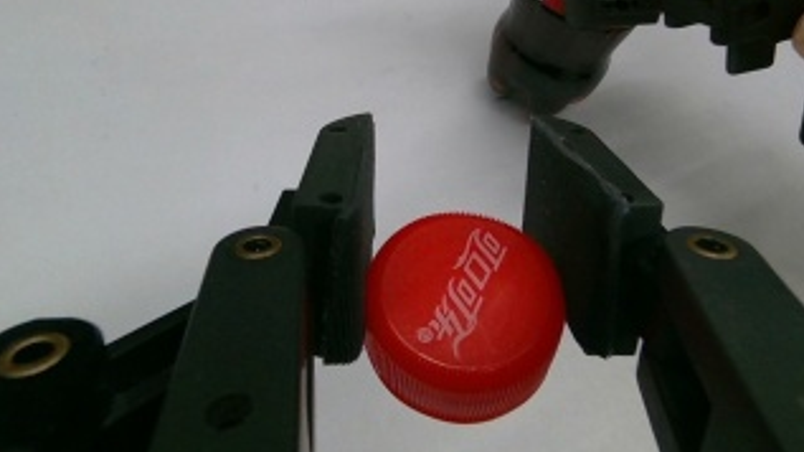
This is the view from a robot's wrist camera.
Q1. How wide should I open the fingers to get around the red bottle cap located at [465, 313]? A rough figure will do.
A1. 3 centimeters

